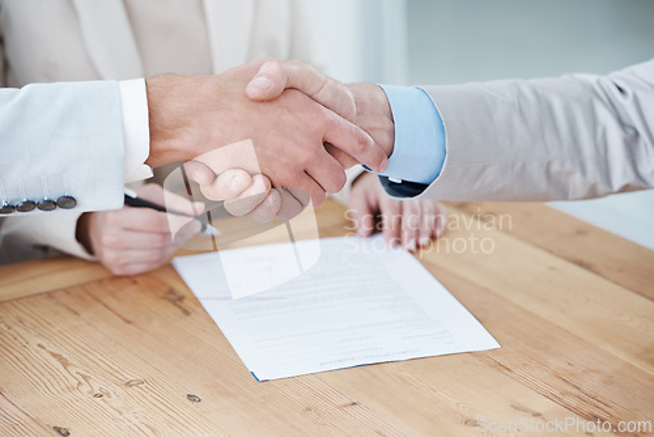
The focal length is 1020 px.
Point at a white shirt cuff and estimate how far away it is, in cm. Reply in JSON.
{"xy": [135, 130], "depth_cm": 87.4}
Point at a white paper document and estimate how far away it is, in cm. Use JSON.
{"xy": [330, 308], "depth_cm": 90.9}
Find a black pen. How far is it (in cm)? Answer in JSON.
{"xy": [153, 206], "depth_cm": 101.4}
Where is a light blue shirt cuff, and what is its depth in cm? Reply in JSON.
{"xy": [415, 136], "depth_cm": 98.4}
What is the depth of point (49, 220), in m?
1.053
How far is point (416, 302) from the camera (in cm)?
91.9
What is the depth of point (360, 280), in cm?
95.8
